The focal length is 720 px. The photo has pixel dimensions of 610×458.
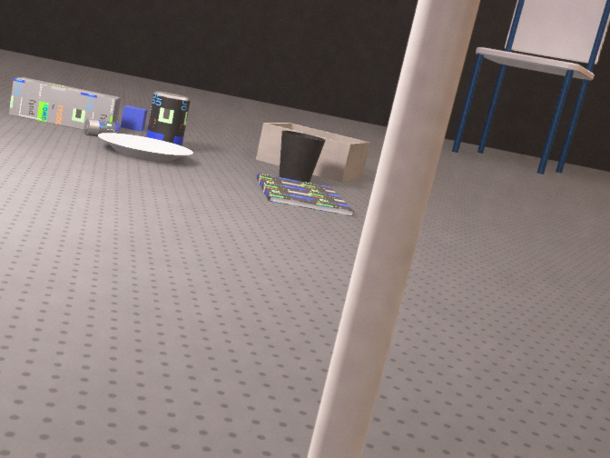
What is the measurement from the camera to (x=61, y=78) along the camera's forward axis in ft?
8.458

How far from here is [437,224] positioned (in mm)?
1284

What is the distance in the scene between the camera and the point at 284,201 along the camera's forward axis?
116.3 centimetres

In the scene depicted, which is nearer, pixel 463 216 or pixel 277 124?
pixel 463 216

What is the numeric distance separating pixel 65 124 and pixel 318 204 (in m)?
0.619

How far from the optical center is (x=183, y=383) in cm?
47.4

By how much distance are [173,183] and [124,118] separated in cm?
57.0

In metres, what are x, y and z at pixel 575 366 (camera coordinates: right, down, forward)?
(0.254, 0.129, 0.688)

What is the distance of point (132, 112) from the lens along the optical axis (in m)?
1.631

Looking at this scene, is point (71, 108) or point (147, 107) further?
point (147, 107)

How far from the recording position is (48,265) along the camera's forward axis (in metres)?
0.635

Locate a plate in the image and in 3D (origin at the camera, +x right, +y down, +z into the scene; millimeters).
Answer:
(145, 145), at (-307, -160, 1386)

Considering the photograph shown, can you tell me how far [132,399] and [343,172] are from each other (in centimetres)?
114.0

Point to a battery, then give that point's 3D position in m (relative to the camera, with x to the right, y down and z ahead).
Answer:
[100,127], at (-0.403, -0.199, 1.411)

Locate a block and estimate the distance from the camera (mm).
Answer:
(133,118), 1635 mm

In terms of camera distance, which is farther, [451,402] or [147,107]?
[147,107]

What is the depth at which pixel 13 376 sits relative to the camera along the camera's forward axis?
0.431 m

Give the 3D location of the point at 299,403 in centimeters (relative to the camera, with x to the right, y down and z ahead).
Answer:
(-0.4, 11.6, 48.4)

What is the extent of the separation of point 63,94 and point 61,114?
1.53 inches

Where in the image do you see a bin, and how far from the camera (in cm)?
(331, 158), 154.3 cm

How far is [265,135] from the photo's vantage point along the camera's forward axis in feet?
5.205
